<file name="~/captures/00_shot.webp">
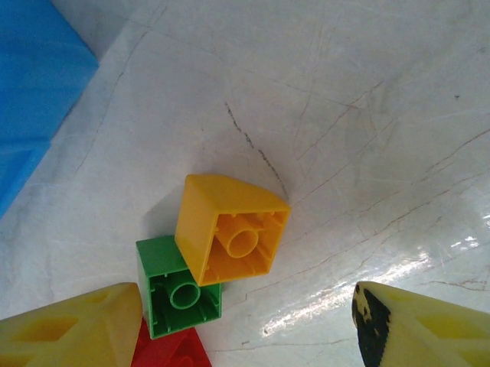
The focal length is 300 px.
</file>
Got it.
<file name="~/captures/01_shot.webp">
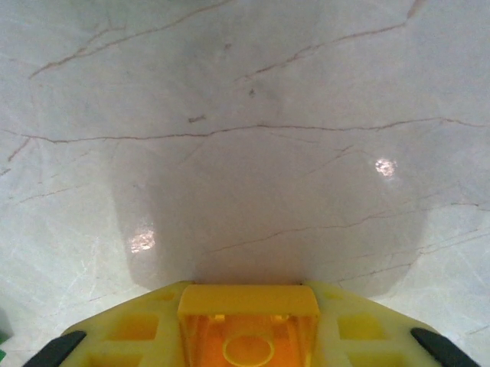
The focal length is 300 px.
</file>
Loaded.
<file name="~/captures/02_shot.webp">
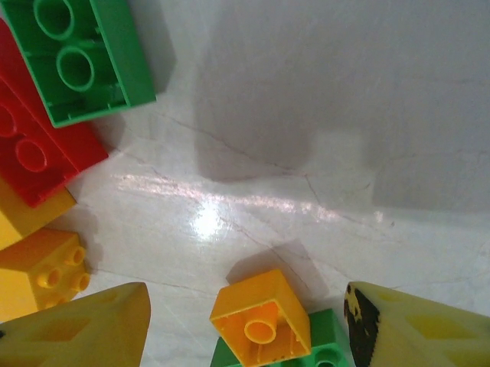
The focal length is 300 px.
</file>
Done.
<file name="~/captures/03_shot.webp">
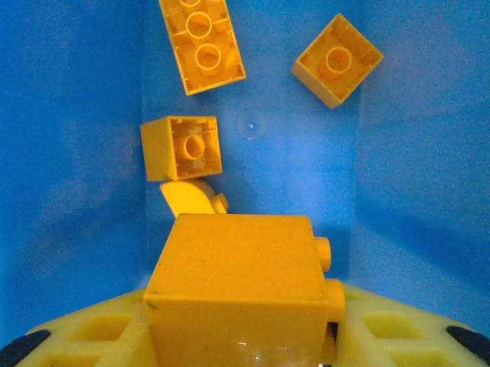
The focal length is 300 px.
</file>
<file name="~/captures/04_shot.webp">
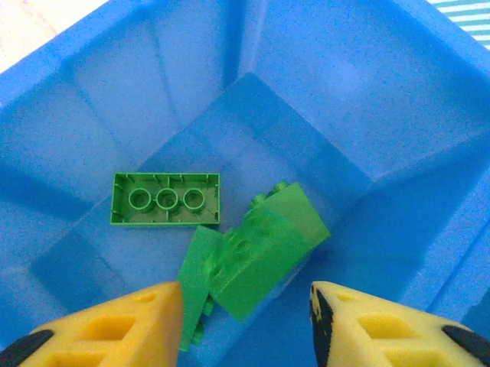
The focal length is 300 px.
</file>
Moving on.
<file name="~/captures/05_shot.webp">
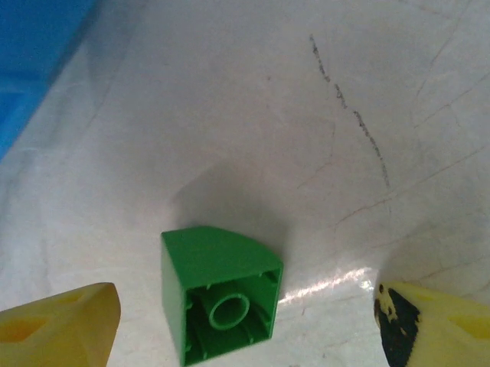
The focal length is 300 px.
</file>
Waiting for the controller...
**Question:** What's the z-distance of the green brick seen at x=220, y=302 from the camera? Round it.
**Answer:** 9 cm.

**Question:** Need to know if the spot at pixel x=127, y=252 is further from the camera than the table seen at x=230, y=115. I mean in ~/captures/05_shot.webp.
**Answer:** Yes.

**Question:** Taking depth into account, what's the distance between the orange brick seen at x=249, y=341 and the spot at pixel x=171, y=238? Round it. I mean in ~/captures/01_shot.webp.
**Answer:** 4 cm.

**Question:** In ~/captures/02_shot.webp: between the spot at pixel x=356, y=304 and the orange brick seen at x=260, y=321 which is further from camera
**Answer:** The orange brick seen at x=260, y=321.

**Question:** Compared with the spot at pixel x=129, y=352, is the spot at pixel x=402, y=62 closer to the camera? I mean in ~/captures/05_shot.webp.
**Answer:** Yes.

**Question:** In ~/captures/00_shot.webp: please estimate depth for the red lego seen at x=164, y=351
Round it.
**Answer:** 15 cm.

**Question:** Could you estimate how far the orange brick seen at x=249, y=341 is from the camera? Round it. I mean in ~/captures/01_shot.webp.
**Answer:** 8 cm.

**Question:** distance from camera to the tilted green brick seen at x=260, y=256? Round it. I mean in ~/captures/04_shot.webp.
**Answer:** 13 cm.

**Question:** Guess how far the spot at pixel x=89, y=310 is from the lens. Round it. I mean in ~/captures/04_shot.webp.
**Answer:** 7 cm.

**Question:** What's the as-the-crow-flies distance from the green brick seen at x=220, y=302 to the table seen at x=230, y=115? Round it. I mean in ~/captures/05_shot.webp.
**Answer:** 6 cm.

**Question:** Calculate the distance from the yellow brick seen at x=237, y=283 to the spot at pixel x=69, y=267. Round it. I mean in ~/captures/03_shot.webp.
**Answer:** 7 cm.

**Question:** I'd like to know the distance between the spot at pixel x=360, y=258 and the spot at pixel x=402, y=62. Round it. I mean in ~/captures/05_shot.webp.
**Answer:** 6 cm.

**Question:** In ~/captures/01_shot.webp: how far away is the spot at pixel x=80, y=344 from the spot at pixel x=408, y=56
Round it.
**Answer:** 9 cm.

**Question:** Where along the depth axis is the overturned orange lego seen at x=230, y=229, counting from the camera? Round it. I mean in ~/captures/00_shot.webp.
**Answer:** 11 cm.

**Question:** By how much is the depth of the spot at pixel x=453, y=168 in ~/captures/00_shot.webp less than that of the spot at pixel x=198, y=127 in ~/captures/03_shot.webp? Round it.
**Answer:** 6 cm.

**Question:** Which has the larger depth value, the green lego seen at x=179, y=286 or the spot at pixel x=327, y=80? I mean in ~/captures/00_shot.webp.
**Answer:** The green lego seen at x=179, y=286.

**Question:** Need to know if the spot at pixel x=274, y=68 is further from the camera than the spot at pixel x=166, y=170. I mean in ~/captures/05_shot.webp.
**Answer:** No.

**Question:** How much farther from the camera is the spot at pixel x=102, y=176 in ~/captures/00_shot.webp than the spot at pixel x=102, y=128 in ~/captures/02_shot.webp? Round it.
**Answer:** 2 cm.

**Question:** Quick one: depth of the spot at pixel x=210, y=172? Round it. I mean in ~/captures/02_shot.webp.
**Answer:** 13 cm.

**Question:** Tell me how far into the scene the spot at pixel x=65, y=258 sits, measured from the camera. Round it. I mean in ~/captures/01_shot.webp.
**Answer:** 9 cm.

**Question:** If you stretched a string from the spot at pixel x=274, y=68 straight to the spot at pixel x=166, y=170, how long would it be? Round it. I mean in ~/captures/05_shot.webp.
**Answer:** 5 cm.

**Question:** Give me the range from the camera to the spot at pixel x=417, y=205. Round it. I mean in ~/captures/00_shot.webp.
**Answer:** 11 cm.

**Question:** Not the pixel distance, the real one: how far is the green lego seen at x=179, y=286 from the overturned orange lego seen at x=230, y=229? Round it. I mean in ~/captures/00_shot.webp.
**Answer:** 4 cm.

